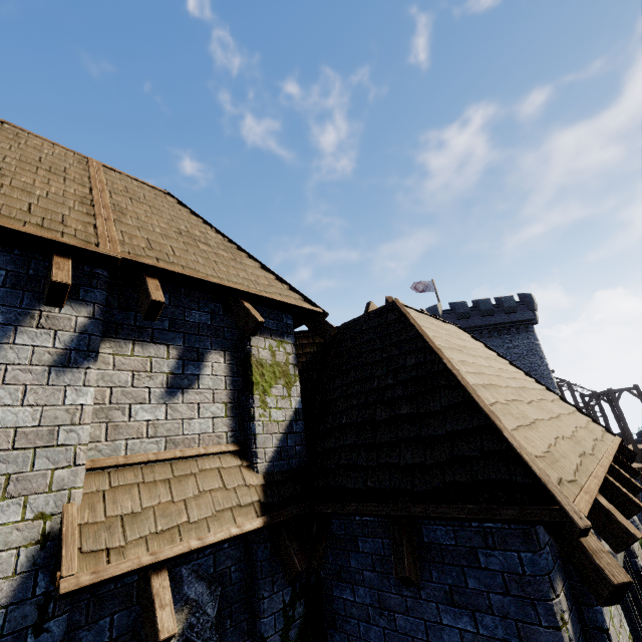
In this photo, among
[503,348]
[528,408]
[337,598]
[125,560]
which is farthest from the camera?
[503,348]

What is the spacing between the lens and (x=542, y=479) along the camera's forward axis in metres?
2.69

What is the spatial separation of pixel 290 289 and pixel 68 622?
191 inches

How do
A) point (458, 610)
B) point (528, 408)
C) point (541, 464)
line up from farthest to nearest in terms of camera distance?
1. point (528, 408)
2. point (458, 610)
3. point (541, 464)

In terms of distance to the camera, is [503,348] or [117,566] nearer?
[117,566]

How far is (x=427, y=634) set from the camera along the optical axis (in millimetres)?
3512

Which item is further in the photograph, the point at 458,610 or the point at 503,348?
the point at 503,348

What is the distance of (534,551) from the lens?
119 inches

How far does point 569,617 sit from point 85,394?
199 inches

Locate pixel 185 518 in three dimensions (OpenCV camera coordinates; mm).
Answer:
(-1408, 2042, 3326)

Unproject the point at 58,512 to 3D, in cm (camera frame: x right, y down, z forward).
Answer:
(-230, 167, 281)

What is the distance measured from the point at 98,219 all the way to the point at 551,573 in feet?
20.5

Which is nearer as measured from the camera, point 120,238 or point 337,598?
point 120,238

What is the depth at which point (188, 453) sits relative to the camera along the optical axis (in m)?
3.89

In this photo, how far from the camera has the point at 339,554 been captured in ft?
14.6

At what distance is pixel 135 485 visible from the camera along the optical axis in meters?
3.36

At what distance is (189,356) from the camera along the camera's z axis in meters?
4.37

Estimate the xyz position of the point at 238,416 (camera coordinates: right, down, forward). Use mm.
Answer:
(-1183, 1370, 4590)

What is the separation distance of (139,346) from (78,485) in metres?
1.56

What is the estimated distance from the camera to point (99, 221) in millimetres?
4012

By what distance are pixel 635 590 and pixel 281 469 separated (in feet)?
19.8

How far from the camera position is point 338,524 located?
455 centimetres

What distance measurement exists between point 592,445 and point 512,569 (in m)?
3.07
